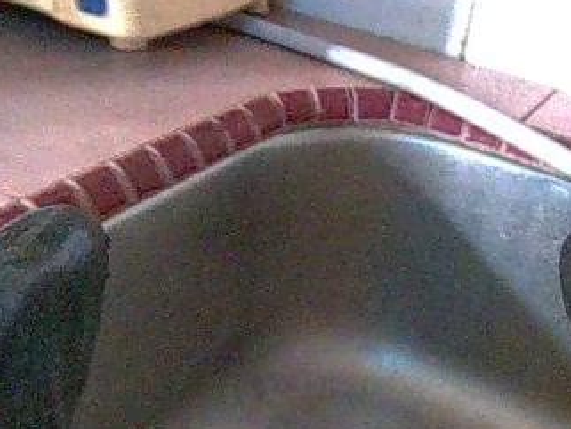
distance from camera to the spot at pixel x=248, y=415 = 34.8 centimetres.
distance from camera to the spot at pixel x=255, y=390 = 35.5 centimetres.
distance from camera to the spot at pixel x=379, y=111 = 34.2 centimetres.
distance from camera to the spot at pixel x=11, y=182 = 24.7 centimetres.
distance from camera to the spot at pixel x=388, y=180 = 34.1 centimetres.
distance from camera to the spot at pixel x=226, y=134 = 30.4 centimetres.
